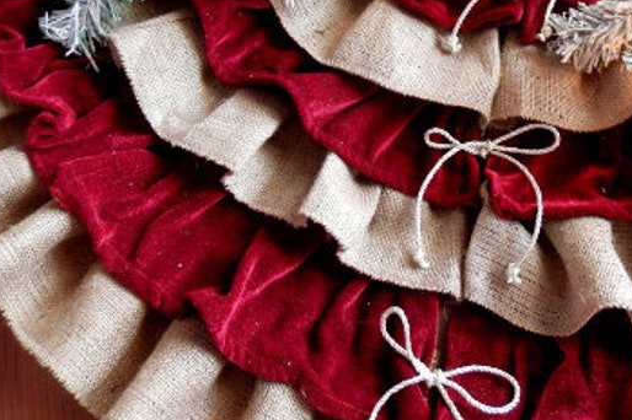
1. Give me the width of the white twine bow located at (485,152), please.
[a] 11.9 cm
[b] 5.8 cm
[a]
